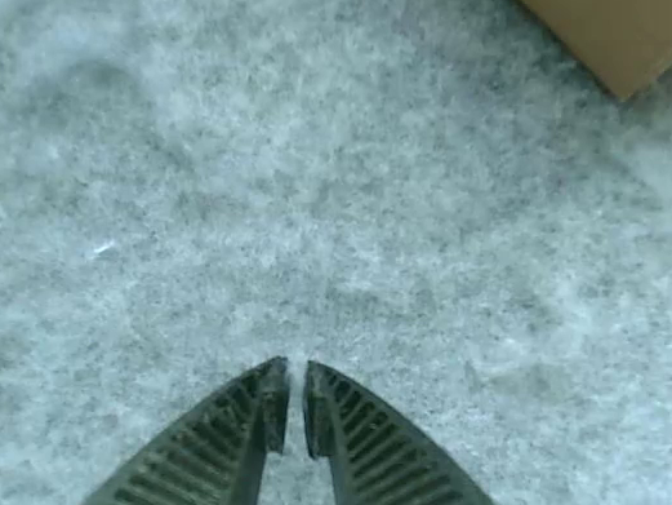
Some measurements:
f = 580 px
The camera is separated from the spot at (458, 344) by 13.3 centimetres.
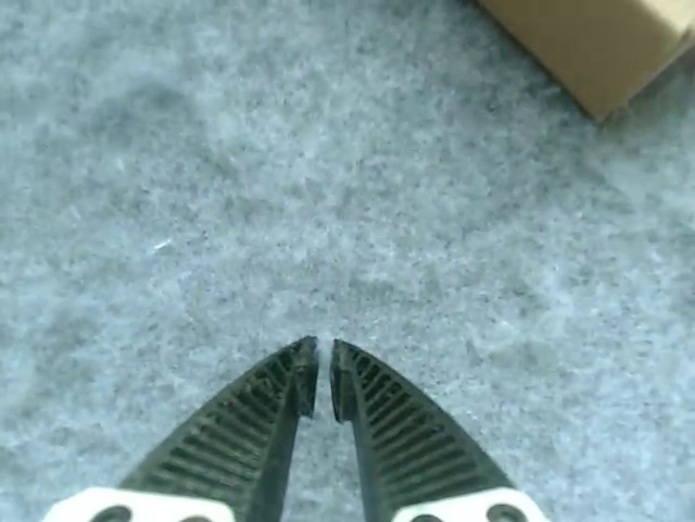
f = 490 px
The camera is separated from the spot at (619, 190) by 13.7 centimetres.
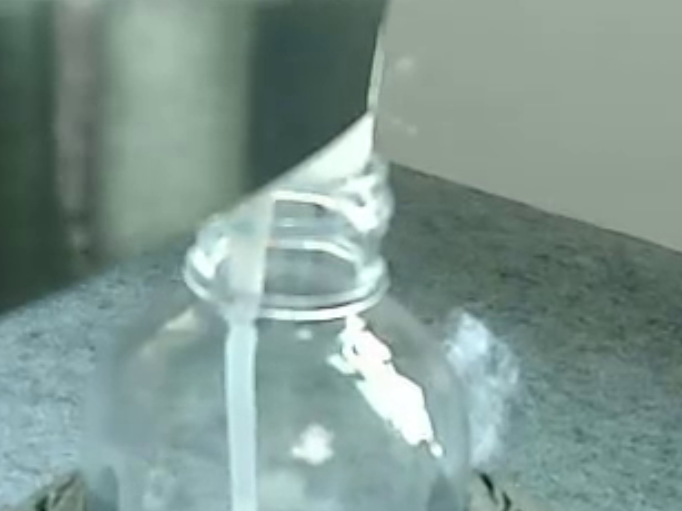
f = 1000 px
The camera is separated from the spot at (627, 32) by 41.2 centimetres.
